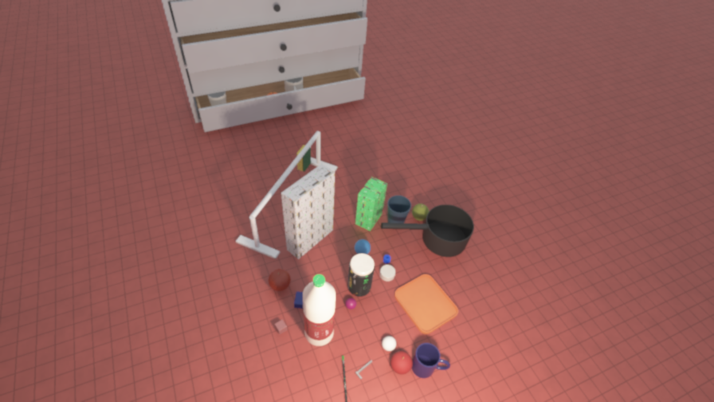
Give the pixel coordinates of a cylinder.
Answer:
(387,273)

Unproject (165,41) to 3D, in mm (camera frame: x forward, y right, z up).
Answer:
(2377, -1048, 874)

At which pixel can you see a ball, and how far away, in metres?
[389,343], 1.287 metres

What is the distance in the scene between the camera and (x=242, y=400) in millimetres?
1196

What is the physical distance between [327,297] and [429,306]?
1.412ft

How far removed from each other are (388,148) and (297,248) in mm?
688

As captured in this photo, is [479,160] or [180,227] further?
[479,160]

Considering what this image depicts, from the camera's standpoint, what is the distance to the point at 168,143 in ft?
6.067

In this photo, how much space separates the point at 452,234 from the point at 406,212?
8.31 inches

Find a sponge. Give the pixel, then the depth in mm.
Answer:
(304, 159), 1655 mm

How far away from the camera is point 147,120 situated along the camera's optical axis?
1.935 m

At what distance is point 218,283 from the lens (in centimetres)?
142.7

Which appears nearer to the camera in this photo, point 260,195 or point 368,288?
point 368,288

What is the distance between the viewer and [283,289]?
1.393m

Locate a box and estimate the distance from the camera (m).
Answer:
(308, 210), 1.375 m

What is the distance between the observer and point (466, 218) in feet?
5.193

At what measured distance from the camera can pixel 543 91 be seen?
2289mm

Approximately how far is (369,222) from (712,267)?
4.184ft

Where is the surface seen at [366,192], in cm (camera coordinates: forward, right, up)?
(150.4, 3.2, 2.9)

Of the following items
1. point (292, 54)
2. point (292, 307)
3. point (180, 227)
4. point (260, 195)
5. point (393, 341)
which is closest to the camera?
point (393, 341)

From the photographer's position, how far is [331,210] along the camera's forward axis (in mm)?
1504
